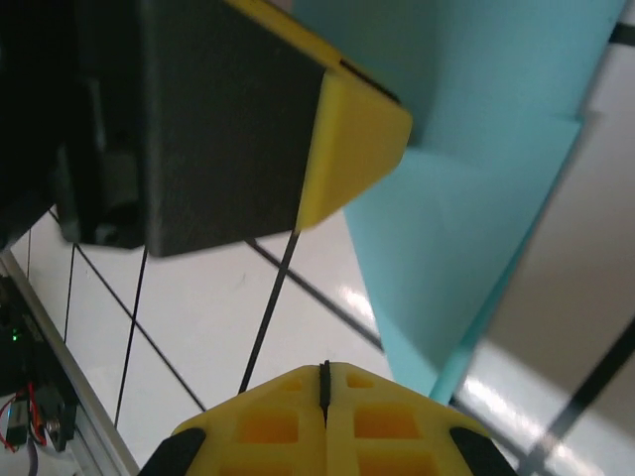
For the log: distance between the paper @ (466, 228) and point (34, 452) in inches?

Roughly 19.5 inches in a straight line.

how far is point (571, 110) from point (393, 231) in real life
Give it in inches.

About 2.2 inches.

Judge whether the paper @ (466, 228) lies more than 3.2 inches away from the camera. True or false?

true

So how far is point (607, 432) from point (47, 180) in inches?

It comes to 5.5 inches.

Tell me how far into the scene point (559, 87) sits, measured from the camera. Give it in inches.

I'd say 3.6 inches.

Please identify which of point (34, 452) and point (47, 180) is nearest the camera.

Point (47, 180), it seems.

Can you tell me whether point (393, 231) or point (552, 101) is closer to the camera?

The closer one is point (552, 101).

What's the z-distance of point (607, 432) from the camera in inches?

Around 3.6 inches.

